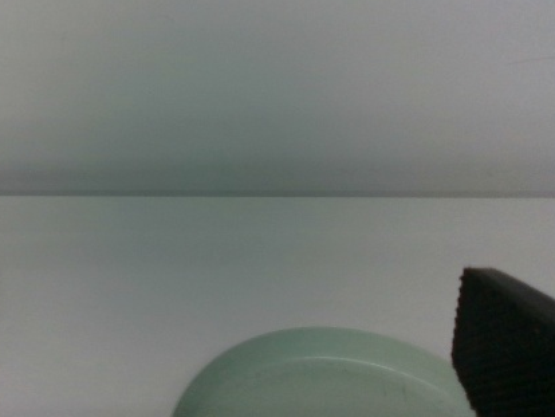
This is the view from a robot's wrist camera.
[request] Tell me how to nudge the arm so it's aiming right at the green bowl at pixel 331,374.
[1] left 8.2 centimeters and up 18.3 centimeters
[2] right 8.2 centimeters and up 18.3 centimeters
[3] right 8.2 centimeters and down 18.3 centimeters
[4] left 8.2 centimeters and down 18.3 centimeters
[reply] [3]
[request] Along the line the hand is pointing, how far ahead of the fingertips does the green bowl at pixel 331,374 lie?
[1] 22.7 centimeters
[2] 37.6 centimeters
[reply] [1]
